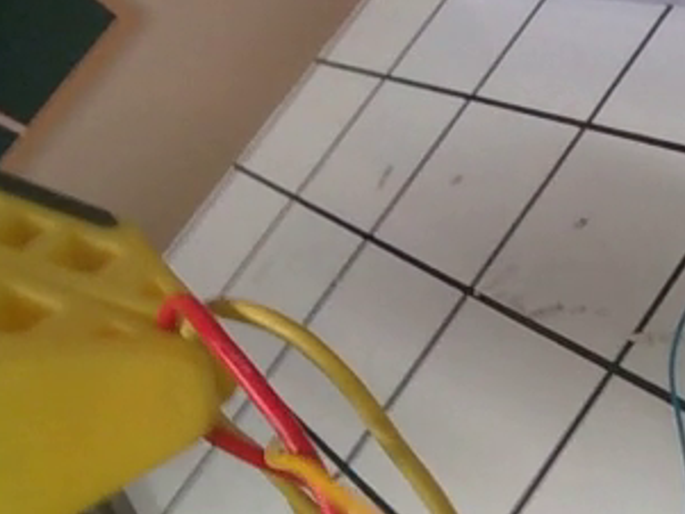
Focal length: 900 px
When you look at this photo, can you tell me which of the two, the spot at pixel column 494, row 369 or the spot at pixel column 601, row 412, is positioned farther away from the camera that took it?
=> spot at pixel column 494, row 369
In this picture, how far from the camera is the spot at pixel column 215, row 167 (centimeters)? Leave out the unit.
=> 75.2
I want to know how far the spot at pixel column 586, row 121 is from the camera. Answer in centimeters. Leave out the unit.
=> 43.1
